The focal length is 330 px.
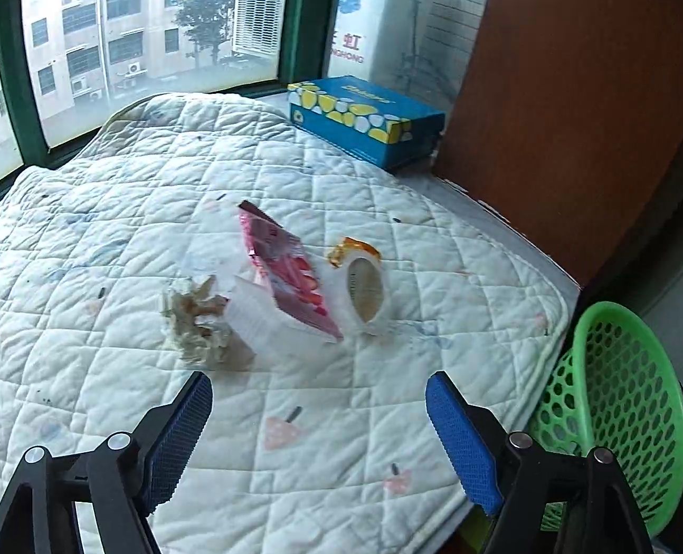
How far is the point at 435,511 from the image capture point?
18.2 cm

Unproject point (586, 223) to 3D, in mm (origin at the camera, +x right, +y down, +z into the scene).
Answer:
(330, -74, 341)

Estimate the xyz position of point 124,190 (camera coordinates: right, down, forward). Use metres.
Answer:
(-0.289, -0.121, 0.356)

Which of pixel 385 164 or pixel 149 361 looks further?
pixel 385 164

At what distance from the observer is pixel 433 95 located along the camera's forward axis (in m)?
1.011

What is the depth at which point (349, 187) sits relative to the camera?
1.346ft

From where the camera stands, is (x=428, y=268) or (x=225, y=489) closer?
(x=225, y=489)

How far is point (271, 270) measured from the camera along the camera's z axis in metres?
0.249

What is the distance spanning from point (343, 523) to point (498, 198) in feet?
1.459

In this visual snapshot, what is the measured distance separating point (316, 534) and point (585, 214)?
456 mm

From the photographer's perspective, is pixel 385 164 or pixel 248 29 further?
pixel 248 29

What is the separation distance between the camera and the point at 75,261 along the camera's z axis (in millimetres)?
270

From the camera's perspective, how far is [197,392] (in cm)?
9.4

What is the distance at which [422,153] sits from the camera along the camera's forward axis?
503 mm

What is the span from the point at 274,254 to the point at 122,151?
389mm

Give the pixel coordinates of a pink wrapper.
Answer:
(285, 274)

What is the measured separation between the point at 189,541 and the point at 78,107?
67.9 centimetres

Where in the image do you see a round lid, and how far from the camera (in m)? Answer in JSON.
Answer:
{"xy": [366, 291], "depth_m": 0.274}

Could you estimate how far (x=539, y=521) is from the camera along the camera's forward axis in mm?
43
